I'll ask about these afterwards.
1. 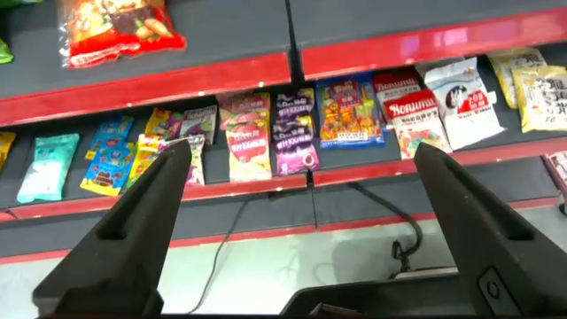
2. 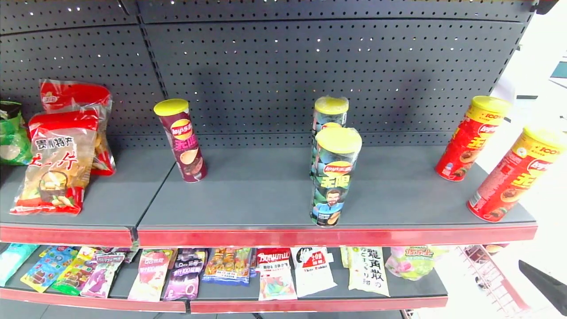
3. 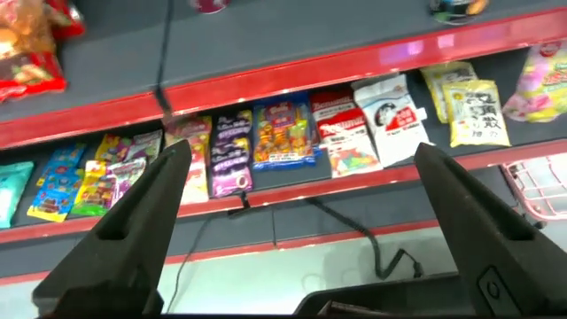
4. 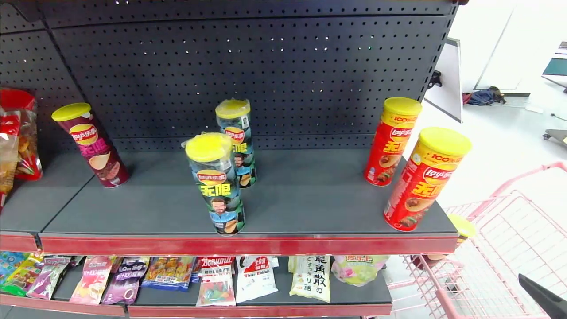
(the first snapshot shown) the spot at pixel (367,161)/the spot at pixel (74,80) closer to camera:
spot at pixel (74,80)
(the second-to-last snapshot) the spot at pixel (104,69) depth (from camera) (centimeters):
43.8
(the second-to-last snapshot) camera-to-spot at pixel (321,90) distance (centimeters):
85.9
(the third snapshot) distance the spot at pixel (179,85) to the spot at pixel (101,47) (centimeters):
19.0
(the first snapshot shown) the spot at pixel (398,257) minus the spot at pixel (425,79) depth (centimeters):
32.4
